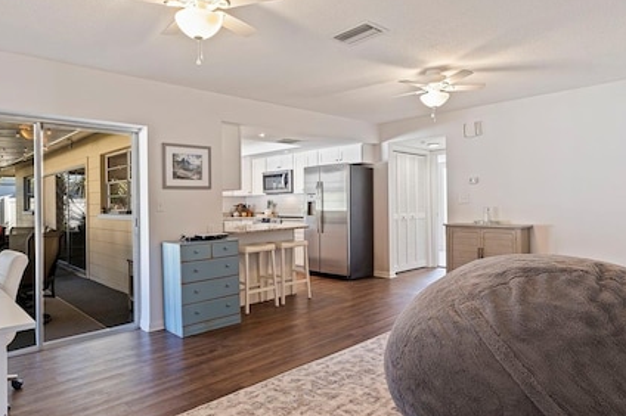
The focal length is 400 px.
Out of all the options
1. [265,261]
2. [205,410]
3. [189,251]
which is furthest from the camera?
[265,261]

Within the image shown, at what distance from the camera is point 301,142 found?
710 cm

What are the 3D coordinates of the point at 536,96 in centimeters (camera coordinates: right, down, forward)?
(279, -143, 552)

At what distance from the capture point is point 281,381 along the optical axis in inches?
115

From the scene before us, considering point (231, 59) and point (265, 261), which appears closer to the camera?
point (231, 59)

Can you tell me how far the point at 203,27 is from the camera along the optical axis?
2222 millimetres

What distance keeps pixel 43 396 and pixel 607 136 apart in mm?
6159

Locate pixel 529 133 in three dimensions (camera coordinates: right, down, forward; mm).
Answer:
(2749, -979, 5621)

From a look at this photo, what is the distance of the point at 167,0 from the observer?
2.10 metres

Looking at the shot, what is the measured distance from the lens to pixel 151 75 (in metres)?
3.88

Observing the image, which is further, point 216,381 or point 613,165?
point 613,165

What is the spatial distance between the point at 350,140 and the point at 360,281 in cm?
232

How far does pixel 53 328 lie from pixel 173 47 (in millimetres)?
2895

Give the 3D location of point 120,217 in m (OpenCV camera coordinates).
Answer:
(-2.14, 0.10, 4.17)

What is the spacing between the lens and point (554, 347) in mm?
1707

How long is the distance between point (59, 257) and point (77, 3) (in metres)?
2.46

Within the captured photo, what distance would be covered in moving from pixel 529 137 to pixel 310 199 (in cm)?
338

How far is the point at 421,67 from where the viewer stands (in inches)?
161

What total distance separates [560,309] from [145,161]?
366 cm

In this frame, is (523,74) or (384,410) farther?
(523,74)

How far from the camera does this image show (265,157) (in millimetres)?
8583

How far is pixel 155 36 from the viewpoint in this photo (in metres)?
2.97

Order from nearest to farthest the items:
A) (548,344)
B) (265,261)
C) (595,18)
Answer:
(548,344) → (595,18) → (265,261)
